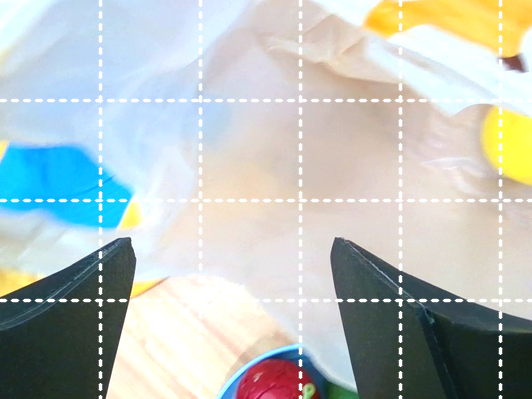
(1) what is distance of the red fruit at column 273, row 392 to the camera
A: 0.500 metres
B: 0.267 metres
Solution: B
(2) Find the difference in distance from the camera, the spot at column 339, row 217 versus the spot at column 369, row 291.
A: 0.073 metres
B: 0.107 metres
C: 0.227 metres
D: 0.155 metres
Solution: C
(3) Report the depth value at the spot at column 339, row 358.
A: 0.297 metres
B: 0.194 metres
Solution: A
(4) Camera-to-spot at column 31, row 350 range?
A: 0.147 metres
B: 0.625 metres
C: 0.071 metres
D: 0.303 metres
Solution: C
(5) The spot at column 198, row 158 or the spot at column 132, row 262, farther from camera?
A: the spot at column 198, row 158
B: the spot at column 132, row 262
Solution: A
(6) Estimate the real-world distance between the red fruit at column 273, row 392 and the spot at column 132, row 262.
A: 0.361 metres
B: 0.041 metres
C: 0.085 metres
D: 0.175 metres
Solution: D
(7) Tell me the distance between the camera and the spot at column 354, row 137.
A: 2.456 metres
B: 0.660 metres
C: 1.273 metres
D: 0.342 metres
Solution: D
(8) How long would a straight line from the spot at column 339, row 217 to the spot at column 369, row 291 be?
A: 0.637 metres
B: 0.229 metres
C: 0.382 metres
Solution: B
